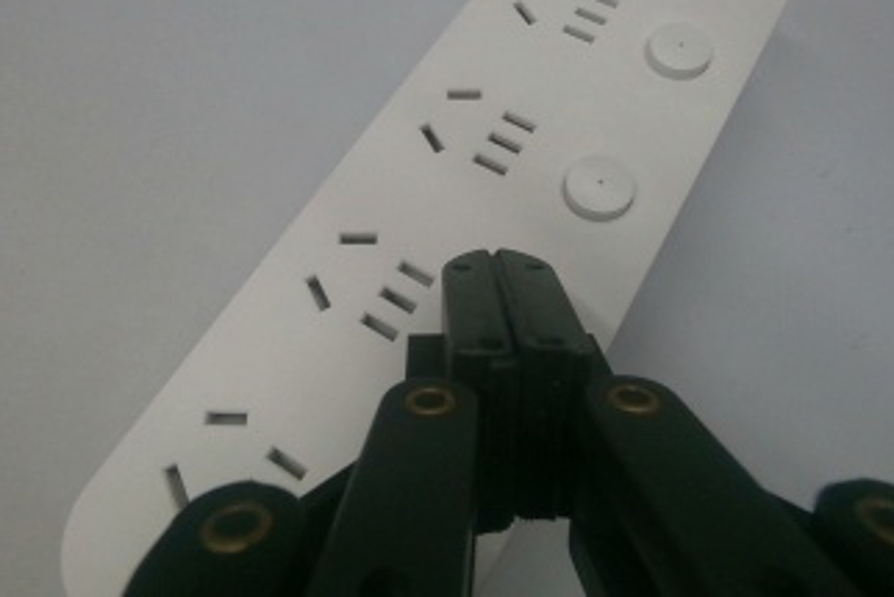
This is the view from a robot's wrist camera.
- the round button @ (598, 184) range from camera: 12 centimeters
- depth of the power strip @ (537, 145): 13 centimeters
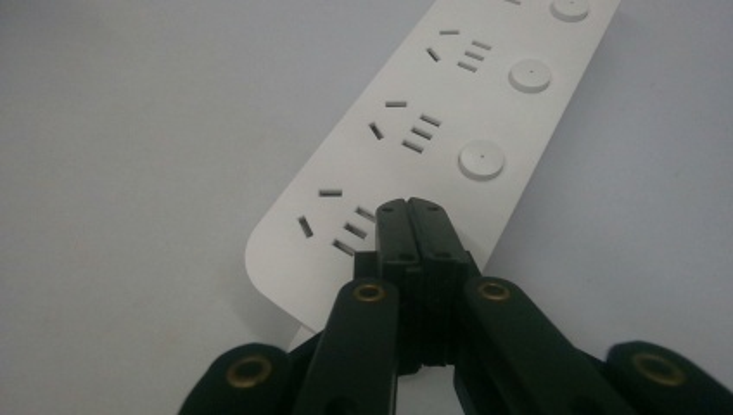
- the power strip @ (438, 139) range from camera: 13 centimeters
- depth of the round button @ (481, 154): 12 centimeters
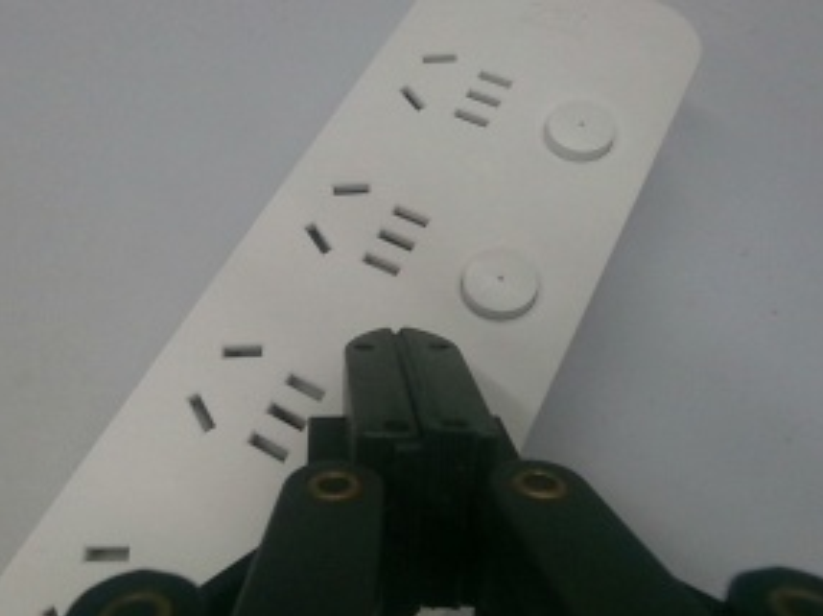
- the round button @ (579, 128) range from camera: 13 centimeters
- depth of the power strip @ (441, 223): 13 centimeters
